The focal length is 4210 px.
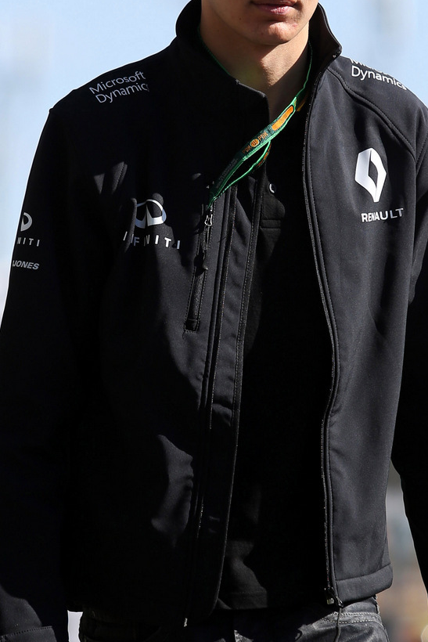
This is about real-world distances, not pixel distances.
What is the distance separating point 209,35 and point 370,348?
54 cm

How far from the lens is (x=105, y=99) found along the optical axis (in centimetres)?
588

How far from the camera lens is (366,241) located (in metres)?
5.82

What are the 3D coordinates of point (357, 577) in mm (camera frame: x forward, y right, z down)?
(5765, 196, 351)

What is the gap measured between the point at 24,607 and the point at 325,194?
0.74 m

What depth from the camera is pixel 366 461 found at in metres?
5.76

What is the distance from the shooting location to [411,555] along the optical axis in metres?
44.7

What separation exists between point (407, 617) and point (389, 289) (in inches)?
1421

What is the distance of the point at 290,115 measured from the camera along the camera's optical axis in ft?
19.4

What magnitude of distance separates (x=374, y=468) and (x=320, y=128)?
489 mm

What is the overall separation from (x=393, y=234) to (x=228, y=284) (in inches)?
13.4

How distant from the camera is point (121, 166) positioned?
5748mm

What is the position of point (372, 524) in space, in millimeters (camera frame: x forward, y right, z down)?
(5830, 220, 281)

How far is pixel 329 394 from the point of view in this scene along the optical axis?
5.67 meters

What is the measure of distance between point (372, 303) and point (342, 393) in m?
0.19

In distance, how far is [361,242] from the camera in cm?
581

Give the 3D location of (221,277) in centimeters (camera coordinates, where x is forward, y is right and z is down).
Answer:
(566, 1, -6)

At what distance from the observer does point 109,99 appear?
5.88m
